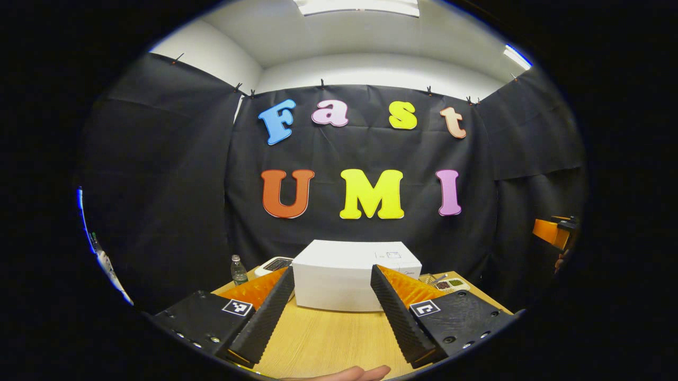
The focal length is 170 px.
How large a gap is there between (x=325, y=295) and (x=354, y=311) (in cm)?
13.7

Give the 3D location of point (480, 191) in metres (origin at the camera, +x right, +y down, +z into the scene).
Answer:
(0.879, -0.017, 0.751)

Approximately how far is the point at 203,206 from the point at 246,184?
0.299 meters

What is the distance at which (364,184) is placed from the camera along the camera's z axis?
862 mm

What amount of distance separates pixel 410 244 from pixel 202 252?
1.126 meters

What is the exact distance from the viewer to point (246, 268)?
85.5cm

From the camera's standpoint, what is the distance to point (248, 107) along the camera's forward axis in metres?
0.912

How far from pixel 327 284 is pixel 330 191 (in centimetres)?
53.9

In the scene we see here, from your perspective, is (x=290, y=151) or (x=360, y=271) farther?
(x=290, y=151)

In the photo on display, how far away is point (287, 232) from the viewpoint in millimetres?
857

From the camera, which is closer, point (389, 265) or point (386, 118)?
point (389, 265)

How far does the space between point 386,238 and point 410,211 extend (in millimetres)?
204

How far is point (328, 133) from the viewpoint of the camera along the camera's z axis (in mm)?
911

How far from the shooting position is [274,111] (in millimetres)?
921

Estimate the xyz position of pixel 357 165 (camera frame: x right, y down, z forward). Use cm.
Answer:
(11.5, -17.1, 88.0)

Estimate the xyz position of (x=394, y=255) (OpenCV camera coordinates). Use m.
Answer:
(0.197, 0.237, 0.514)

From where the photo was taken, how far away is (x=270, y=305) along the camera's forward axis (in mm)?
79

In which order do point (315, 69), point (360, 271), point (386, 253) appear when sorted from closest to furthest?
point (360, 271)
point (386, 253)
point (315, 69)

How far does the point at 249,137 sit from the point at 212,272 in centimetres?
95.6

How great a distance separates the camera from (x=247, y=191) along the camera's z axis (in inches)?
34.25

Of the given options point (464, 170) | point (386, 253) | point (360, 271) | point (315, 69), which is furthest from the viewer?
point (315, 69)

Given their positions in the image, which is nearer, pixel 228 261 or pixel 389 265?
pixel 389 265

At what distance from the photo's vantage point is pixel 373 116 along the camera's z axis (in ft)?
2.953
